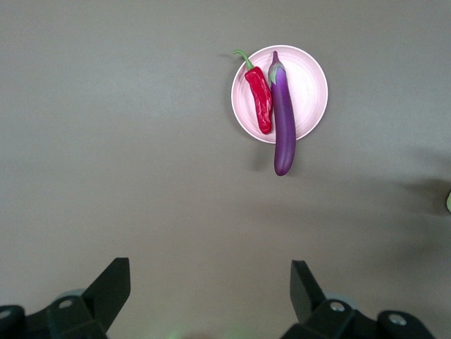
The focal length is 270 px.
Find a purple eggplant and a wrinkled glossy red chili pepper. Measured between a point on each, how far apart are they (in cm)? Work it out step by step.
Purple eggplant: at (284, 116), depth ≈ 53.6 cm
Wrinkled glossy red chili pepper: at (261, 90), depth ≈ 54.7 cm
Offset in the image plane ≈ 7.0 cm
Depth offset = 54.7 − 53.6 = 1.1 cm
Straight-line distance = √(offset in the image plane² + depth offset²) = √(7.0² + 1.1²) = 7.1 cm
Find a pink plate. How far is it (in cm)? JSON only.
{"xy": [307, 82], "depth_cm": 57.0}
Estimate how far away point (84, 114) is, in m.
0.61
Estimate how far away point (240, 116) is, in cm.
58.1
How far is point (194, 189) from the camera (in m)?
0.63
